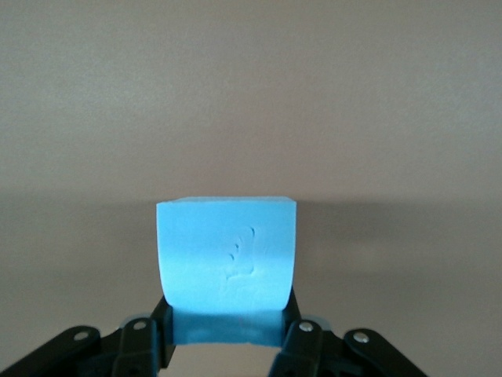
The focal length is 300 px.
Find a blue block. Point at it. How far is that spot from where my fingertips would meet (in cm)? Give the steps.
Where the fingertips would meet: pixel (233, 300), depth ≈ 16.4 cm
Blue block: pixel (227, 247), depth ≈ 12.8 cm
Forward = object depth - fingertip depth = 12.8 - 16.4 = -3.6 cm
Right of the fingertips ≈ 0.0 cm
Down from the fingertips ≈ -3.5 cm
Total distance = sqrt(forward^2 + right^2 + down^2) = sqrt((-3.6)^2 + 0.0^2 + (-3.5)^2) = 5.0 cm
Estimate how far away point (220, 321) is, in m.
0.13
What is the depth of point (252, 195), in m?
0.21
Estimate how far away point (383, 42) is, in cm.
20.0
